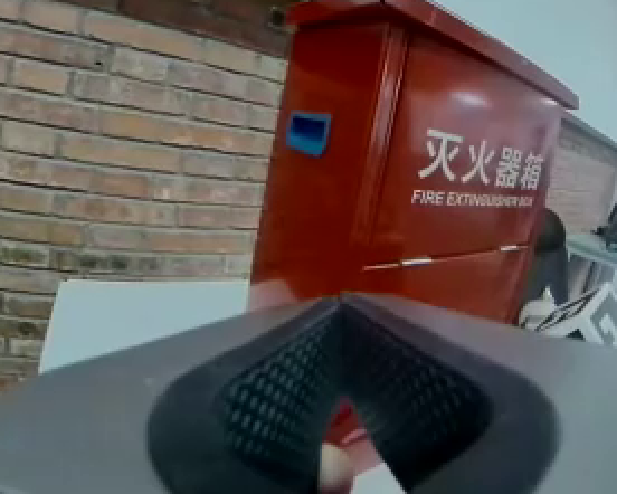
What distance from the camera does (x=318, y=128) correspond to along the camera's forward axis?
285mm

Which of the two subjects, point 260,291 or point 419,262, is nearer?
point 419,262

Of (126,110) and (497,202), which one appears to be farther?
(126,110)

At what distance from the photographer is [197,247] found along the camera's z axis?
0.768 m

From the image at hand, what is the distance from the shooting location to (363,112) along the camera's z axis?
0.236 metres

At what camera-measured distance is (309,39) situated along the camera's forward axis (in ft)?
0.990

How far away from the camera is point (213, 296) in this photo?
2.509 ft

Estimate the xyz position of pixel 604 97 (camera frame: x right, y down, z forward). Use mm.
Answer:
(1686, -719, 1376)

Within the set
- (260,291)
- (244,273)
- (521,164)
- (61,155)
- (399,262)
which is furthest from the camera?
(244,273)

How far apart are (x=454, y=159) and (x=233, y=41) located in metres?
0.555

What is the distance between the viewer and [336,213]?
0.279 meters

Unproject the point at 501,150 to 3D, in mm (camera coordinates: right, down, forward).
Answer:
(202, -90, 311)

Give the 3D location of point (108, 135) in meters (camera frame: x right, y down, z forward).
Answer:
(-0.389, -0.190, 0.584)

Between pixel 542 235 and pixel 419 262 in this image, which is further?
pixel 542 235

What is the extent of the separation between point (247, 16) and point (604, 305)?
739 millimetres

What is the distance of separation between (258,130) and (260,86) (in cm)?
10.0

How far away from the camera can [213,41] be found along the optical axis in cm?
58.7

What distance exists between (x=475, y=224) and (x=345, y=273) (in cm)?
15.9

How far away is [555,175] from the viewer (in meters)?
1.533

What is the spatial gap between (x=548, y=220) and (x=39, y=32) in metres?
1.579

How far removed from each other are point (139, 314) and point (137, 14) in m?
0.568

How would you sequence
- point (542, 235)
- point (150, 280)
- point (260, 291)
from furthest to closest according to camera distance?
point (542, 235), point (150, 280), point (260, 291)

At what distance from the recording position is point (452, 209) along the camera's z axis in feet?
1.005
